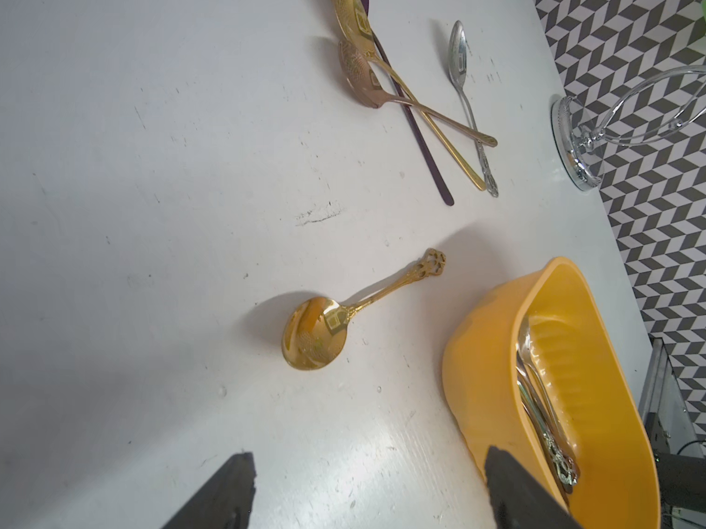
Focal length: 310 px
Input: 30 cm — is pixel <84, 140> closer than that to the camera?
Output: yes
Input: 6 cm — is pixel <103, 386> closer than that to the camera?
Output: no
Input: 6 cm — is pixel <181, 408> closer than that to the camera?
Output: no
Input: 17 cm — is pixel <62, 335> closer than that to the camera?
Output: yes
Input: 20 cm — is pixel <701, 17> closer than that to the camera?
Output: no
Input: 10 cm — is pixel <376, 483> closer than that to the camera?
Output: no
